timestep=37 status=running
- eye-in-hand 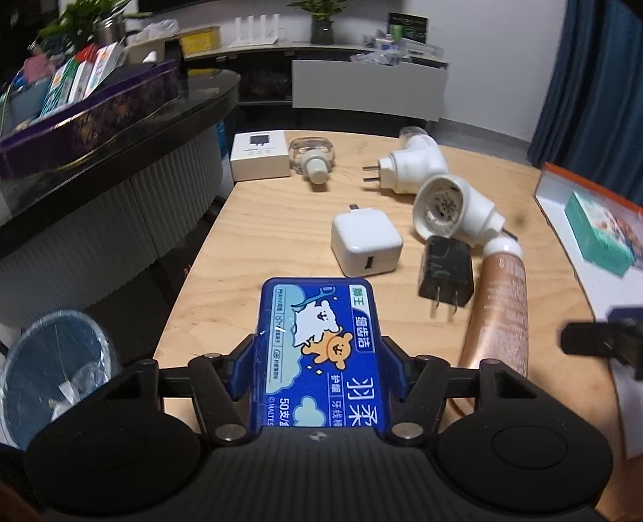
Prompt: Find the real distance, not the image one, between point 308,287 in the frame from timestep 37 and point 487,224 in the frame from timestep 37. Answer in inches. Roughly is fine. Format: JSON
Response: {"answer_in": 6}

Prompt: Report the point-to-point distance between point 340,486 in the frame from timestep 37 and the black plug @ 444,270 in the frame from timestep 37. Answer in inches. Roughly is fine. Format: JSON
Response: {"answer_in": 6}

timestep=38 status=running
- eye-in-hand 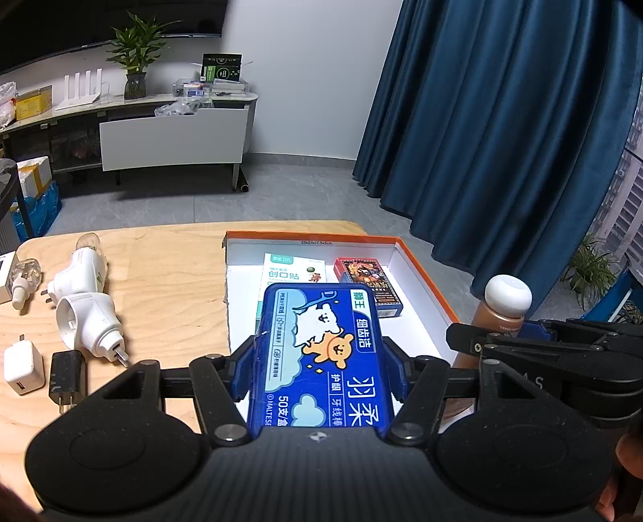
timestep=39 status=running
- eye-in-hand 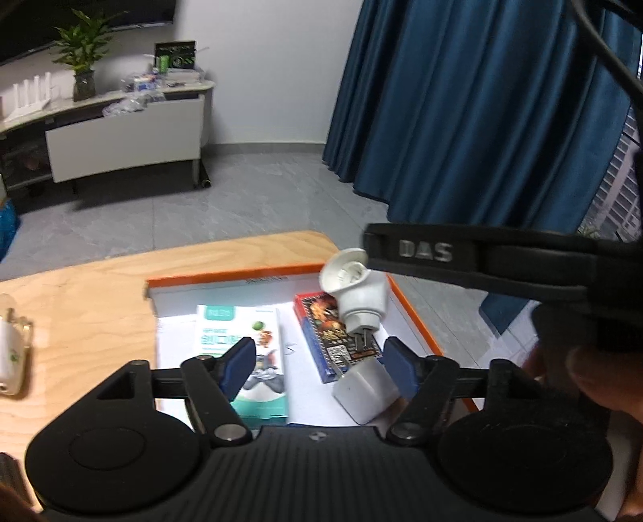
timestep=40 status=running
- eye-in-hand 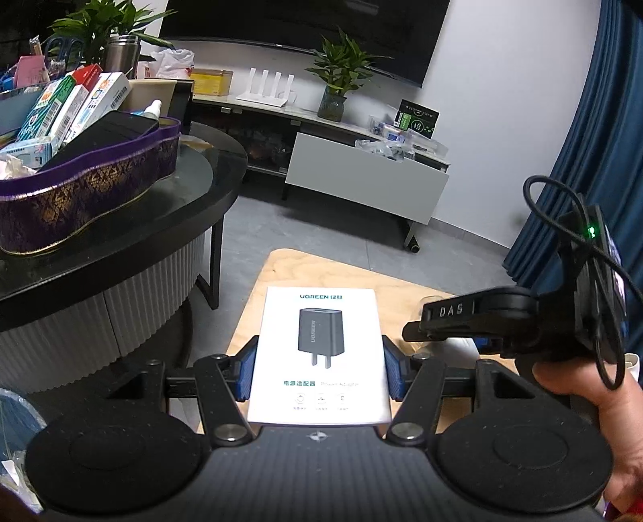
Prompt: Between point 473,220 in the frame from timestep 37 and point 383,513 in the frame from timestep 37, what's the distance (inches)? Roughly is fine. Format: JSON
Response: {"answer_in": 8}

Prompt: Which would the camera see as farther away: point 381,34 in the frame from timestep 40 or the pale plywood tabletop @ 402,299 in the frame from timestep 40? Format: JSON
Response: {"answer": "point 381,34 in the frame from timestep 40"}

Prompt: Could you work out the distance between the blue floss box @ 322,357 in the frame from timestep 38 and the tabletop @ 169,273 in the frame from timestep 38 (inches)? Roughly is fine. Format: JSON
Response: {"answer_in": 11}

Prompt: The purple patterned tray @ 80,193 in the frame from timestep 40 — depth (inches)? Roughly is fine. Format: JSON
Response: {"answer_in": 7}

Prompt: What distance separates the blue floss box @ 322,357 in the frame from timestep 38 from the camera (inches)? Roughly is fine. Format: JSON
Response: {"answer_in": 5}

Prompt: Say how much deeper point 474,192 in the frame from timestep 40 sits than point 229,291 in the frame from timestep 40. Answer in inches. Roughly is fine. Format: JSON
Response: {"answer_in": 27}

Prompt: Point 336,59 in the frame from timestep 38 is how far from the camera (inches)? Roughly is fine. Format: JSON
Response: {"answer_in": 53}

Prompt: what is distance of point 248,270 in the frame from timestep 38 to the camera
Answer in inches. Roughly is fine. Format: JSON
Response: {"answer_in": 14}

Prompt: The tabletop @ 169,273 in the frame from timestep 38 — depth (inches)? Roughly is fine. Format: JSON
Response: {"answer_in": 13}

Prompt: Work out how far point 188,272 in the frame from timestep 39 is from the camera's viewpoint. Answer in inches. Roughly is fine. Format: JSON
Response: {"answer_in": 12}

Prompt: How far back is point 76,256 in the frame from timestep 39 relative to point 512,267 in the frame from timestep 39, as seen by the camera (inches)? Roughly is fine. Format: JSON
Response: {"answer_in": 27}

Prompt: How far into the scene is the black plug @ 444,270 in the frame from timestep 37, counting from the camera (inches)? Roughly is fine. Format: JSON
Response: {"answer_in": 7}

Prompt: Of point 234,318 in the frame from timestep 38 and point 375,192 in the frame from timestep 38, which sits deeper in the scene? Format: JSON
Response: {"answer": "point 375,192 in the frame from timestep 38"}

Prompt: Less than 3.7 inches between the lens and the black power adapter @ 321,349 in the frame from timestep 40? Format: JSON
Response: {"answer": false}

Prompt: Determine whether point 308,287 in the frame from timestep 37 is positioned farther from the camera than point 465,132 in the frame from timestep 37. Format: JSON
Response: {"answer": false}

